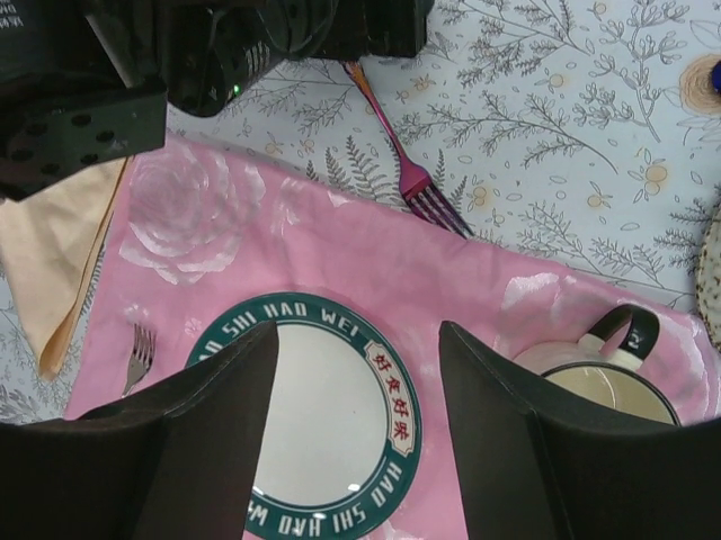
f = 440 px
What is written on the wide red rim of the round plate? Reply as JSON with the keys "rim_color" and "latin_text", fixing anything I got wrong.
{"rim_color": "dark green, not red", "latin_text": "HAO SHI HAO WEI"}
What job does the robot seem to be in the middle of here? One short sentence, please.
It seems to be setting or tidying a table.
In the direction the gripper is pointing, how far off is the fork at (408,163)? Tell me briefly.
19.5 centimetres or so.
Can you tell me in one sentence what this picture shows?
Seen from above past black gripper parts, a table with a leafy, flowery cloth and a pink mat holds a green-rimmed plate, a mug, forks and a folded tan cloth.
